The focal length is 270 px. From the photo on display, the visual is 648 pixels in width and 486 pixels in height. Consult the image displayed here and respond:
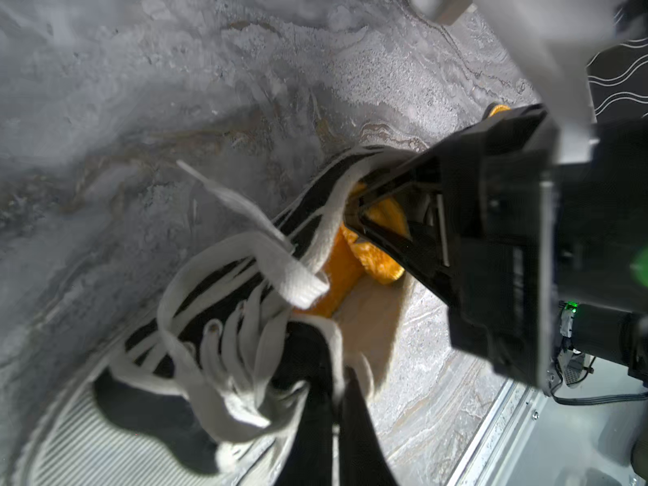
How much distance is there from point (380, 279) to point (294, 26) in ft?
0.56

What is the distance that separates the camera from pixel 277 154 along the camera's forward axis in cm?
18.3

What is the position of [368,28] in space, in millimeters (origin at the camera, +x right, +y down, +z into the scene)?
(37, -162, 210)

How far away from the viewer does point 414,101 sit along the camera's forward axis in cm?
23.5

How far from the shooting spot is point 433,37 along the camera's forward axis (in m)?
0.24

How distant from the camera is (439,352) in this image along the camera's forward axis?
0.868 feet

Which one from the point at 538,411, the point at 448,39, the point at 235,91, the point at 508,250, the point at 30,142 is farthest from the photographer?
the point at 538,411

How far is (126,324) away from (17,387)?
45mm

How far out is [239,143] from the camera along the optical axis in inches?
6.78

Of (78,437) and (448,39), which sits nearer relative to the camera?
(78,437)

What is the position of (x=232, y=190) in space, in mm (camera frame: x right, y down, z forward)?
(-56, -31, 171)

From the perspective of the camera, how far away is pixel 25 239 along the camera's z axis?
0.438ft

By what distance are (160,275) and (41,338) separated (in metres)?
0.05

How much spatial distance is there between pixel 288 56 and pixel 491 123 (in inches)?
5.81

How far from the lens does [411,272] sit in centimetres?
12.7

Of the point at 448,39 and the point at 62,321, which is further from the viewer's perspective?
the point at 448,39

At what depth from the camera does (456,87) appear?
0.26 metres

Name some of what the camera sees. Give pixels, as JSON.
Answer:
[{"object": "orange insole", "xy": [342, 273]}]
